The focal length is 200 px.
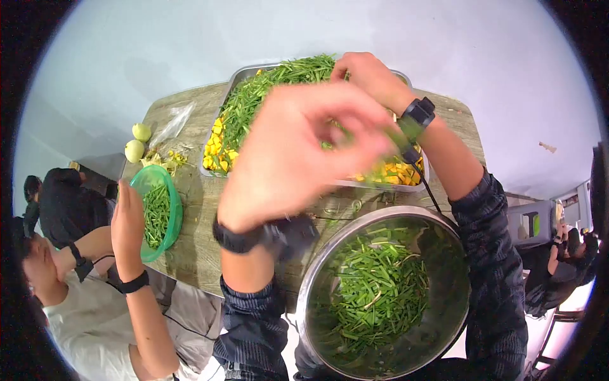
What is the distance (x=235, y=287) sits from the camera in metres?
0.23

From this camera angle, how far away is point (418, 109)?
0.20m

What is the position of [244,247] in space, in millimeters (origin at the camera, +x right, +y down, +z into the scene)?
(-64, 54, 180)

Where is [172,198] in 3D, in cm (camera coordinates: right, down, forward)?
(-29.2, 1.4, 34.0)

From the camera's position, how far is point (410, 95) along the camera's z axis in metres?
0.21

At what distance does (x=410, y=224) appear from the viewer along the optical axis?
37.8cm

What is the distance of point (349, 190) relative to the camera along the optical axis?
0.39 m

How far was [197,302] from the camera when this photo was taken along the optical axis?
1.452 ft

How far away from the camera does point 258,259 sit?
8.56 inches

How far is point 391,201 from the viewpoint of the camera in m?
0.38

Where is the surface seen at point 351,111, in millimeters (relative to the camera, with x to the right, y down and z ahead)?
(27, -52, 116)

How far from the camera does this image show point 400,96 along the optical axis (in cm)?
21.4
